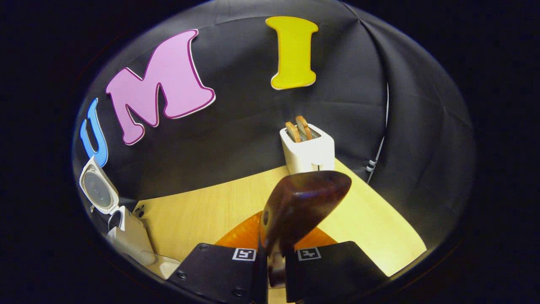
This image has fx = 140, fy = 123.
depth to point 346,71:
327 mm.
point 168,206 minus point 216,122 depth:
64 mm.
point 336,108 camera range:
422 mm.
point 215,168 depth estimate:
456 mm.
